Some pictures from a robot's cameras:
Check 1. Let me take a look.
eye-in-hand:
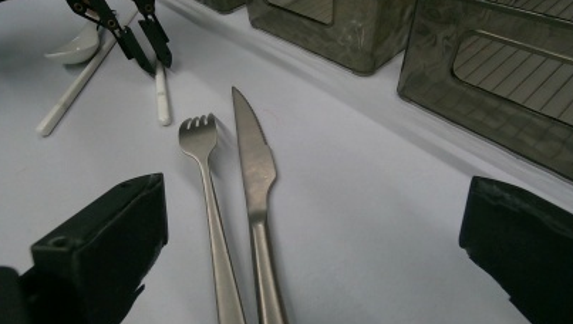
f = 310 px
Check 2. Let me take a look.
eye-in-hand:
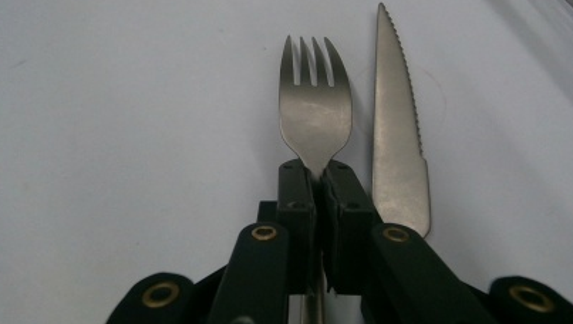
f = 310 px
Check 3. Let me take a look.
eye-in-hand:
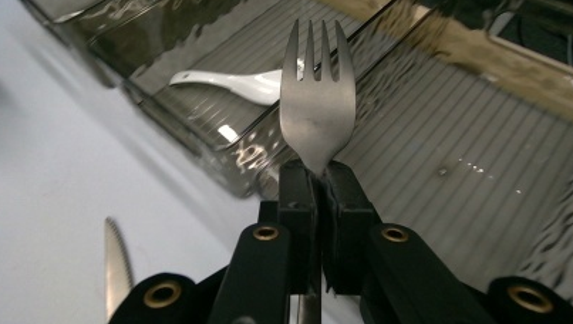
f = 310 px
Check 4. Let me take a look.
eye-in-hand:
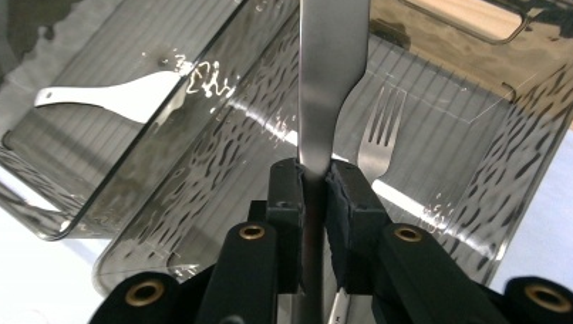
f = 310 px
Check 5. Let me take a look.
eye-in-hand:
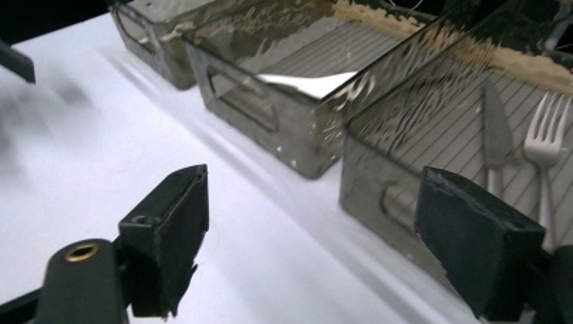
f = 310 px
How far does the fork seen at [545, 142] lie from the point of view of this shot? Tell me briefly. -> Looks like 24.8 cm.
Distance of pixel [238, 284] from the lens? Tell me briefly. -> It's roughly 19.5 cm from the lens.
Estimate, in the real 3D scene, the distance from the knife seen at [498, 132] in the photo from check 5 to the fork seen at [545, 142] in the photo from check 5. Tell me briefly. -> Straight line: 3.2 cm.
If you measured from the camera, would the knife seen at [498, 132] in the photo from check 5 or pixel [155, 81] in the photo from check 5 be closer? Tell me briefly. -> The knife seen at [498, 132] in the photo from check 5.
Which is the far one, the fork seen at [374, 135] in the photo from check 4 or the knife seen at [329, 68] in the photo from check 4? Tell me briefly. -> Probably the fork.
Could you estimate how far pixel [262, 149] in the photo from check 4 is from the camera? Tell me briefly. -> Pixel [262, 149] in the photo from check 4 sits about 23.2 cm away.
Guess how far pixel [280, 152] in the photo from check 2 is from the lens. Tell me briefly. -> Its depth is about 11.8 cm.
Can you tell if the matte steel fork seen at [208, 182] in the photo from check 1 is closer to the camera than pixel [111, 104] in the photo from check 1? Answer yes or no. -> yes
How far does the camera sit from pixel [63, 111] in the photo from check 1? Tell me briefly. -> Estimated at 24.9 cm.
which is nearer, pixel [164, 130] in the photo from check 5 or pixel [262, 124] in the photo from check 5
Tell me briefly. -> That's pixel [262, 124] in the photo from check 5.
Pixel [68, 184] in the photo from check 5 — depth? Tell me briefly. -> About 25.9 cm from the camera.
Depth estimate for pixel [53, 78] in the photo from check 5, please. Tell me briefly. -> I'd say 37.2 cm.
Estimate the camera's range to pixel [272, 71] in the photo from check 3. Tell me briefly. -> Pixel [272, 71] in the photo from check 3 sits about 29.8 cm away.
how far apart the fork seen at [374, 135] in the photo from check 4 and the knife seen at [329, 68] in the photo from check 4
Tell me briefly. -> It comes to 15.0 cm.
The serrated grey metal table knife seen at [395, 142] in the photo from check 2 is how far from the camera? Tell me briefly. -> It's roughly 11.8 cm from the lens.
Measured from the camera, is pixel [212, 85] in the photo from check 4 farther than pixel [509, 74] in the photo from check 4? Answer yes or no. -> no
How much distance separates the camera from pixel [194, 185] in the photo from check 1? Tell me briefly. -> Close to 19.0 cm.
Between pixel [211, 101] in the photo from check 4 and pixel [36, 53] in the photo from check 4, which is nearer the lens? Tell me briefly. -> That would be pixel [211, 101] in the photo from check 4.
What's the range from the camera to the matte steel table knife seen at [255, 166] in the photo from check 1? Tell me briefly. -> I'd estimate 19.3 cm.
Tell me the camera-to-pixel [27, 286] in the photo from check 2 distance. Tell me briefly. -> Roughly 10.5 cm.
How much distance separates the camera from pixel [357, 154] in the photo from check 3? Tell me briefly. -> Somewhere near 25.7 cm.
